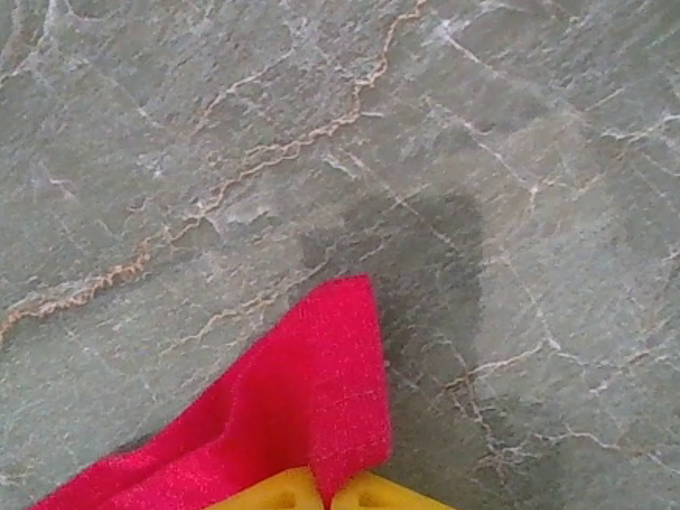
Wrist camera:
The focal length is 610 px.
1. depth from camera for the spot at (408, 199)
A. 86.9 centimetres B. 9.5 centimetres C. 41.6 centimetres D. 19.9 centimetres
B
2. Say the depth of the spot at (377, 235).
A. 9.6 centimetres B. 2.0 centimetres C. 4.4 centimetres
A
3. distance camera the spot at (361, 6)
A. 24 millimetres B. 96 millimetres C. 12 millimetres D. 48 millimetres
B
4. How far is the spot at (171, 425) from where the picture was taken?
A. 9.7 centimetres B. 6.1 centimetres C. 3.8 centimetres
A
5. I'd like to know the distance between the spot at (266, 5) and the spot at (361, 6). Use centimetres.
1.5 centimetres
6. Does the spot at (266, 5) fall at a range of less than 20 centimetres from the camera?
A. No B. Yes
B
